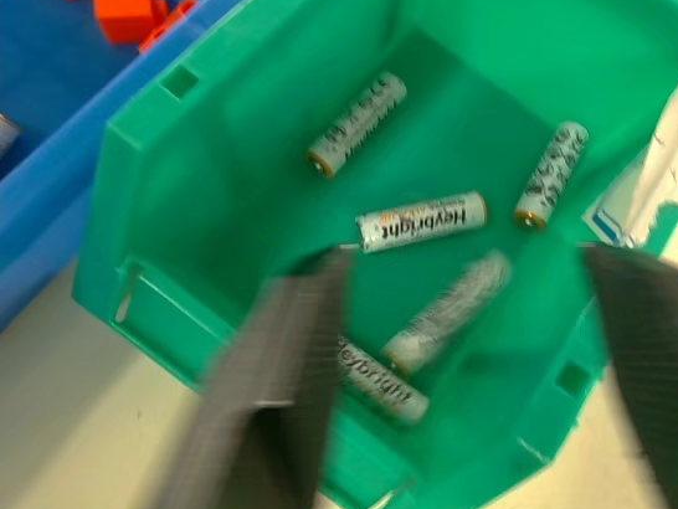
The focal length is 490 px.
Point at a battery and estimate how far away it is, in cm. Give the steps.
Position in the image: (329, 153)
Edges: (347, 113), (368, 134)
Apparent size = sqrt((368 - 347)**2 + (134 - 113)**2) = 30 px
True size ~ 1.3 cm
Distance = focal length * true size / apparent size = 490 * 1.3 / 30 = 21.2 cm
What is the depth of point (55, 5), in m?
0.21
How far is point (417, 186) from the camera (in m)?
0.22
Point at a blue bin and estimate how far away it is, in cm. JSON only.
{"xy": [65, 81], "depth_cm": 20.6}
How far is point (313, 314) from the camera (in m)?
0.07
